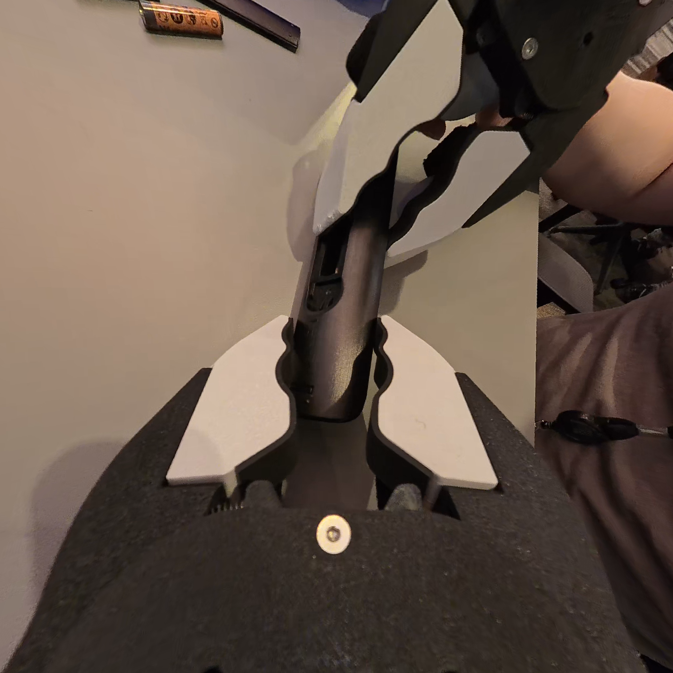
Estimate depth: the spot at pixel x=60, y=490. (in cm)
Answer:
10.4 centimeters.
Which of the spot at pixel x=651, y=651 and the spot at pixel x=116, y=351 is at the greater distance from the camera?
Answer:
The spot at pixel x=651, y=651.
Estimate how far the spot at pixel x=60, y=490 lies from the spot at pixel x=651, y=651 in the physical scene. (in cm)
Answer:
42.6 centimeters.
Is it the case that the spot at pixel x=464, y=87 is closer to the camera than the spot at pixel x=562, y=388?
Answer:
Yes.
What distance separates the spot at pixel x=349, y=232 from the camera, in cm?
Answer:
13.7 centimeters.
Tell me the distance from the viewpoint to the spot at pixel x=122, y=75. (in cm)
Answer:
14.9 centimeters.
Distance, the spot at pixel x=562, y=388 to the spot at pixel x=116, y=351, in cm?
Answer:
33.8 centimeters.
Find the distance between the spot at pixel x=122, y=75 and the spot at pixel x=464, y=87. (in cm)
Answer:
17.4 centimeters.
